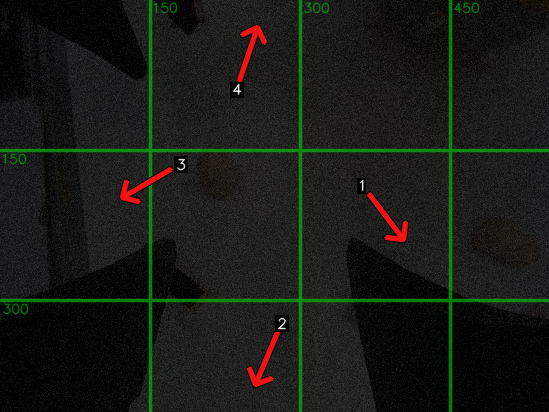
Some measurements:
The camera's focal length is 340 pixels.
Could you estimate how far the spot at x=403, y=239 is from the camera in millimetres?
340mm
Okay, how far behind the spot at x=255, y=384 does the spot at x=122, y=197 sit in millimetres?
66mm
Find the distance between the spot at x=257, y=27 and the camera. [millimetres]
449mm
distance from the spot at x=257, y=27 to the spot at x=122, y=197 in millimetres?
287mm
